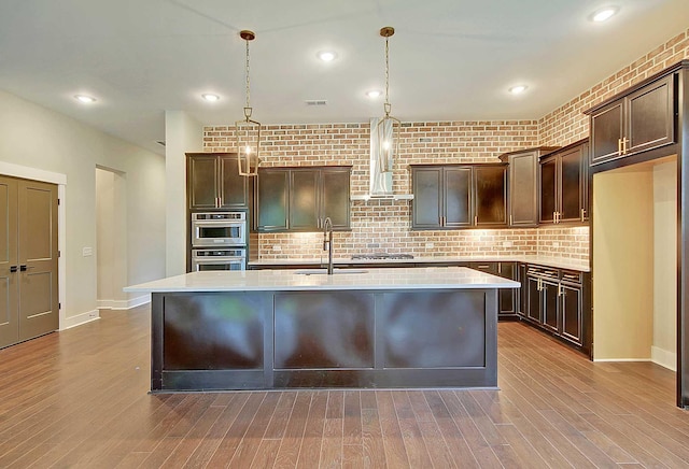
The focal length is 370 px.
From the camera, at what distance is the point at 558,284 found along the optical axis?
4.41m

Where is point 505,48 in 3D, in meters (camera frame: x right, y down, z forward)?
(1.53, -1.77, 3.55)

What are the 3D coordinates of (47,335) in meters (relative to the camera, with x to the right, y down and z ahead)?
(-3.98, 1.35, 5.00)

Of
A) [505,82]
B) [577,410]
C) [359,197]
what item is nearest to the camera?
[577,410]

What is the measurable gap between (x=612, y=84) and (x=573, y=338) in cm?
288

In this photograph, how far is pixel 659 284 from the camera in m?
3.73

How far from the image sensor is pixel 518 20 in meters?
3.07

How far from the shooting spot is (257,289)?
284 centimetres

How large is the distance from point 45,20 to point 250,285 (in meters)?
2.69

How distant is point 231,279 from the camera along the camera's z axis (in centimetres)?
321

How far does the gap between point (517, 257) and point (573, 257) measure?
81 cm

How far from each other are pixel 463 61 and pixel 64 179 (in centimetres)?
550

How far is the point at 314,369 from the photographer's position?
10.2ft

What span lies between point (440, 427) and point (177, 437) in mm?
1724

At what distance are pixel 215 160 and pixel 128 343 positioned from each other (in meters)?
2.59

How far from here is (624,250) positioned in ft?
12.5

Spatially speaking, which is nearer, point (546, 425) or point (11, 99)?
point (546, 425)

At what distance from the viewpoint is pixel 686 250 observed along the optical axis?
2764 mm

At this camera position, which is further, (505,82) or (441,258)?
(441,258)

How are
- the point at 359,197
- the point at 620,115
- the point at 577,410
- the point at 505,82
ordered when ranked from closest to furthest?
the point at 577,410 < the point at 620,115 < the point at 505,82 < the point at 359,197

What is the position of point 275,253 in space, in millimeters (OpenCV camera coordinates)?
(-1099, 298, 5910)

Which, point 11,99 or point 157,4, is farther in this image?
point 11,99

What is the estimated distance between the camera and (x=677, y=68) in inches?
109
